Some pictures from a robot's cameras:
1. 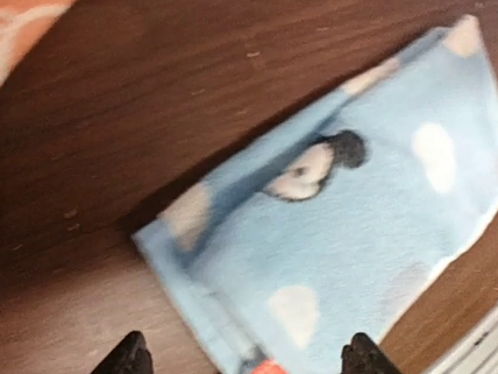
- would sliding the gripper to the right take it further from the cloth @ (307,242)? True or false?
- false
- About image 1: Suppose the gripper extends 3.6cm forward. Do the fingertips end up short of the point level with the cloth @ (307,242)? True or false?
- true
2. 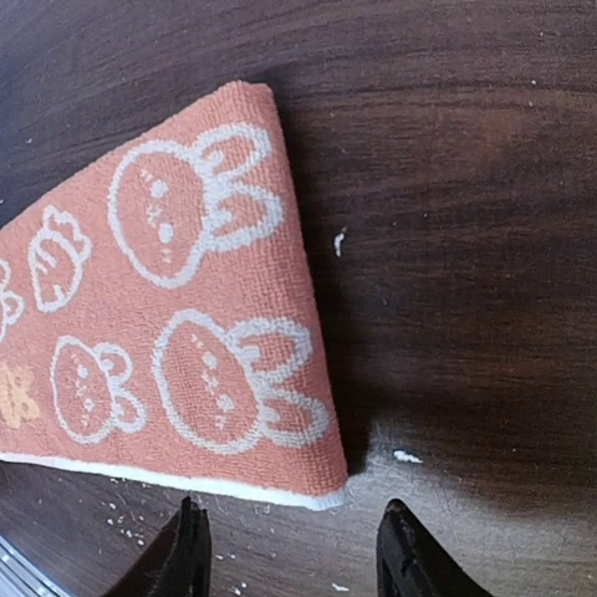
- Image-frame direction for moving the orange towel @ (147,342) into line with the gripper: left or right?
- right
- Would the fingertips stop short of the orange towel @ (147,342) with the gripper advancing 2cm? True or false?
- true
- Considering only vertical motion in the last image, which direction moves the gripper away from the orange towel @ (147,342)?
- down
